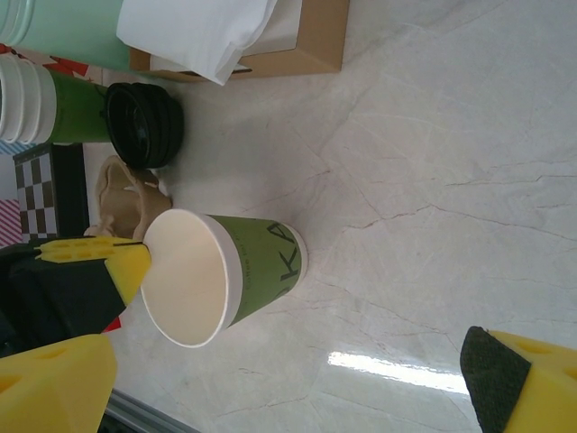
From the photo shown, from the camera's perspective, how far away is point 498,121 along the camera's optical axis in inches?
8.22

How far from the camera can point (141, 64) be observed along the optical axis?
13.79 inches

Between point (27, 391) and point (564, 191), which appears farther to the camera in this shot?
point (564, 191)

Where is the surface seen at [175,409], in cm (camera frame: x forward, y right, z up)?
(44.2, -13.7, -24.1)

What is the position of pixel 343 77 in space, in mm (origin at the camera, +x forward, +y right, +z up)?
(268, 45, 107)

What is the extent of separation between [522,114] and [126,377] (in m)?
0.56

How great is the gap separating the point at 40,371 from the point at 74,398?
0.01 m

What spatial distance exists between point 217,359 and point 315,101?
0.28 m

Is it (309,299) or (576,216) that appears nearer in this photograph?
(576,216)

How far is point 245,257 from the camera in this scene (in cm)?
22.0

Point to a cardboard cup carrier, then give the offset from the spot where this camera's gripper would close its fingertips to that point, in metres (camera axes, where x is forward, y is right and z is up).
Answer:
[123,189], offset (0.336, -0.197, 0.069)

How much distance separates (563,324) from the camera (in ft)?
0.65

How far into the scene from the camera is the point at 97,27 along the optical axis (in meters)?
0.32

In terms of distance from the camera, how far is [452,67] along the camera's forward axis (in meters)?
0.22

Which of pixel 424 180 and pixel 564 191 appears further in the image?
pixel 424 180

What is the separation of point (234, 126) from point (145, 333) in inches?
12.08

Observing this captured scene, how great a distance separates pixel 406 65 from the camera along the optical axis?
23.9 centimetres

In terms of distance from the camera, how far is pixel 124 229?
435 millimetres
